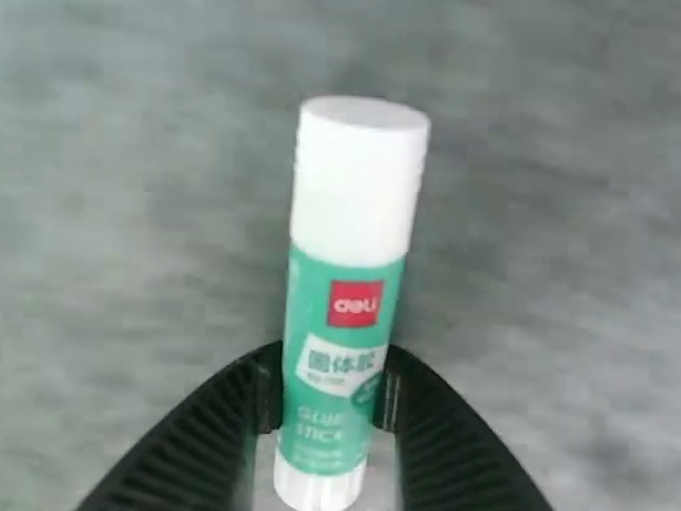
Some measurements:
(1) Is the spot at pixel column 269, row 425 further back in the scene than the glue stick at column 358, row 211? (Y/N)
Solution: Y
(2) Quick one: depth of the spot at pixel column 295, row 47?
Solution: 94 mm
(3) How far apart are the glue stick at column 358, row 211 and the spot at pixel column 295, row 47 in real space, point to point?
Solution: 29 mm
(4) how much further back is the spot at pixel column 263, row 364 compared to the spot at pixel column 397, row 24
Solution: 25 mm
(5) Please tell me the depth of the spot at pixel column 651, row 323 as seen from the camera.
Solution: 110 mm
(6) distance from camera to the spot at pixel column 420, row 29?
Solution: 91 mm
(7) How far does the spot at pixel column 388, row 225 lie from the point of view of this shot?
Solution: 91 mm
